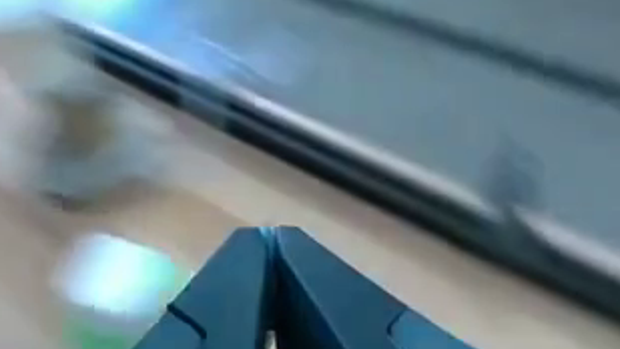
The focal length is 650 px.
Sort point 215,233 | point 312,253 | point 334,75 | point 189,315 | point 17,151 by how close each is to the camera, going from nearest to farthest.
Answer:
point 189,315
point 312,253
point 215,233
point 17,151
point 334,75

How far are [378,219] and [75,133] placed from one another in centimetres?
20.1

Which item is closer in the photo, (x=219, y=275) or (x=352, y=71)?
(x=219, y=275)

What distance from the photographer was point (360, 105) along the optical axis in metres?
1.659

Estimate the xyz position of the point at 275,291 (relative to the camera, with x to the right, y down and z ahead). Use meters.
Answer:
(-0.005, 0.016, 0.091)

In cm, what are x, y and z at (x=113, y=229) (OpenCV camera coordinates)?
(-13.0, 3.6, 42.1)

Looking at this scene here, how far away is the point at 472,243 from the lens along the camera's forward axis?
1.280 feet

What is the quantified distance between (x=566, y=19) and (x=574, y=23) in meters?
0.023

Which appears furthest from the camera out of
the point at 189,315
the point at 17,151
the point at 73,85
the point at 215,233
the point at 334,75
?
the point at 334,75

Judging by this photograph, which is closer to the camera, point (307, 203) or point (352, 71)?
point (307, 203)

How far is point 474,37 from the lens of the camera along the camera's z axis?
1792mm

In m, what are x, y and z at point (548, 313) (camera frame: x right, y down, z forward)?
(0.125, 0.074, 0.371)

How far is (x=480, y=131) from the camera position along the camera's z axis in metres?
1.581

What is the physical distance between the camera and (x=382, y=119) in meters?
1.625

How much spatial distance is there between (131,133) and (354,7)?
155.8 cm

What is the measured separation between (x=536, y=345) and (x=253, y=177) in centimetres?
19.6

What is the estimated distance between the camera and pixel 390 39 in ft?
5.939

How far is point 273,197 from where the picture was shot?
0.432m

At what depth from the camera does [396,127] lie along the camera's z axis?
160.8 centimetres

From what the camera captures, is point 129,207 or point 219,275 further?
point 129,207

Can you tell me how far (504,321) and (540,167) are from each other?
1.201m

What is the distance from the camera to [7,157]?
1.539 ft

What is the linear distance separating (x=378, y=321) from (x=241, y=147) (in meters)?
0.390
